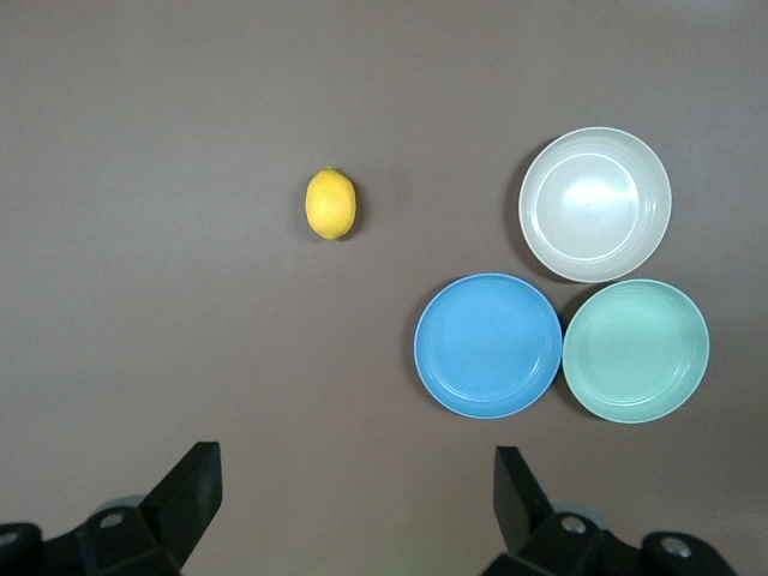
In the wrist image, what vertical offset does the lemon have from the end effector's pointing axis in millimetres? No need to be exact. Up by 134 mm
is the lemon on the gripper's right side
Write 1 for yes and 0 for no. 0
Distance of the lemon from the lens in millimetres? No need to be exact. 566 mm
